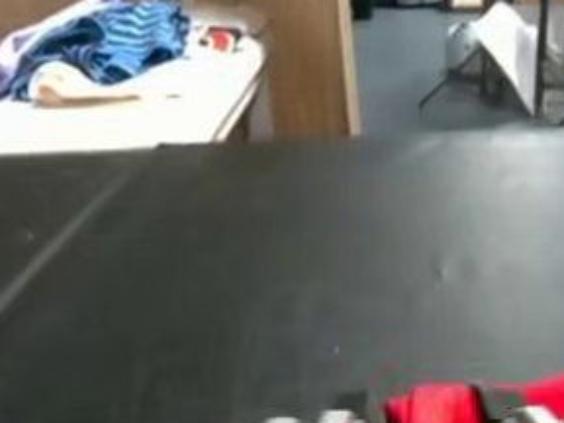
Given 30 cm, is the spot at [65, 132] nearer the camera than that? no
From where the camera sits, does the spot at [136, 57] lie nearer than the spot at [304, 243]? no
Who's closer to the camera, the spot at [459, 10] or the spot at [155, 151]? the spot at [155, 151]
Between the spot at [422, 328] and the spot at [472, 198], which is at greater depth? the spot at [472, 198]
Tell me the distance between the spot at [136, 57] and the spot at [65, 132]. 15.0 cm
